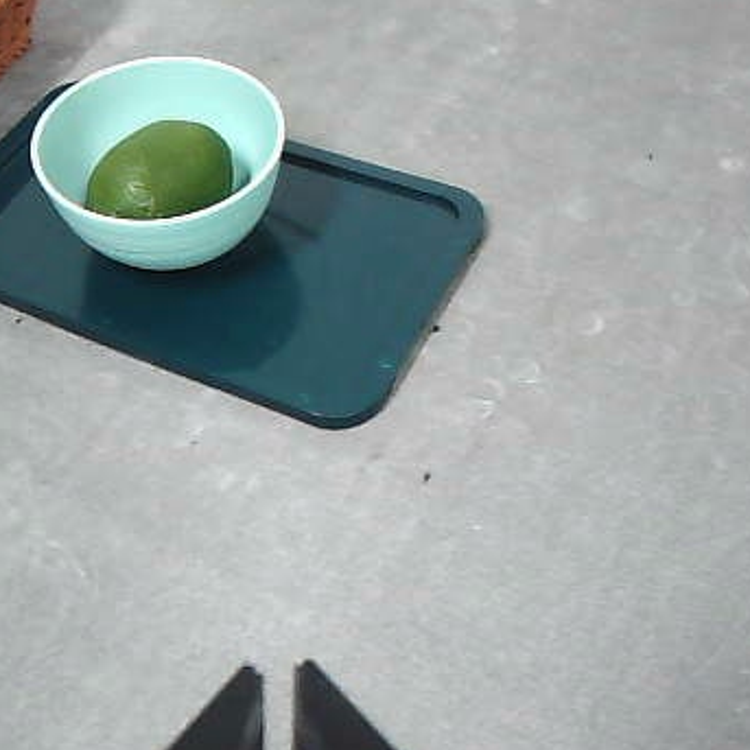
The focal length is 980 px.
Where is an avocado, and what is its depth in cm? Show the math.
Location: (162, 169)
Edge pixels: (91, 179), (229, 160)
Size in pixels = √((229 − 91)² + (179 − 160)²) = 139 px
Physical size ≈ 6.6 cm
Distance from the camera = focal length × physical size ÷ size in pixels = 980 × 6.6 ÷ 139 = 46.5 cm
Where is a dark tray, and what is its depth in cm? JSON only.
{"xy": [322, 291], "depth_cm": 48.2}
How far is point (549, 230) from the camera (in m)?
0.502
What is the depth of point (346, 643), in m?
0.381
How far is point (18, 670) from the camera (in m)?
0.382
